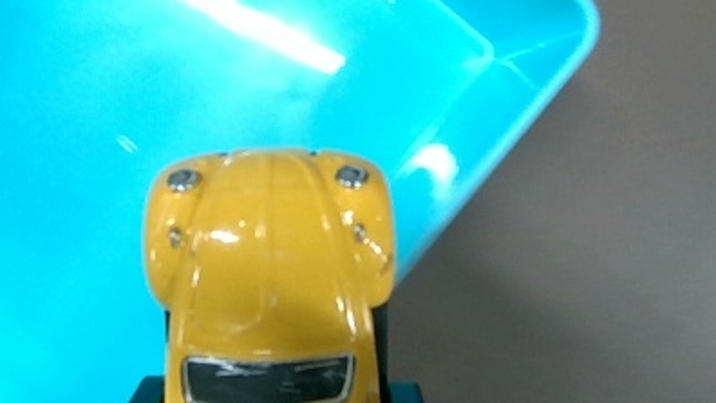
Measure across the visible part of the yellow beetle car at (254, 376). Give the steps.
True span ≈ 4.0 cm
Endpoints: (167, 376), (380, 376)
Apparent span = 380 − 167 = 213 px
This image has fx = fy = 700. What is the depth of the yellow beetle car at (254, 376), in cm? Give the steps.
Depth = focal length × true span ÷ apparent span = 700 × 4.0 ÷ 213 = 13.1 cm
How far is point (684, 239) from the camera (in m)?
0.342
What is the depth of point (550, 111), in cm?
33.7
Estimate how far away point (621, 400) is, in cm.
34.9
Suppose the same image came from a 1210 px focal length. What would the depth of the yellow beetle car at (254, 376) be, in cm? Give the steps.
Depth = focal length × true span ÷ apparent span = 1210 × 4.0 ÷ 213 = 22.7 cm
